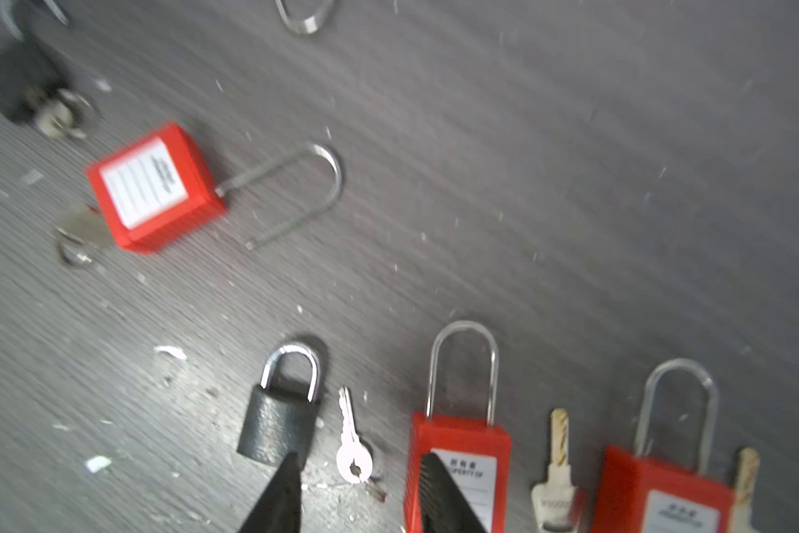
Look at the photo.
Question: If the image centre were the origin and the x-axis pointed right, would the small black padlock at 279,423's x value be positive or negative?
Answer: Negative

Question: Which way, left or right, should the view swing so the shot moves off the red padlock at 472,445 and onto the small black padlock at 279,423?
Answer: Left

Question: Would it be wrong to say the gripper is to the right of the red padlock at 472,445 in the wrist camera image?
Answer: Yes

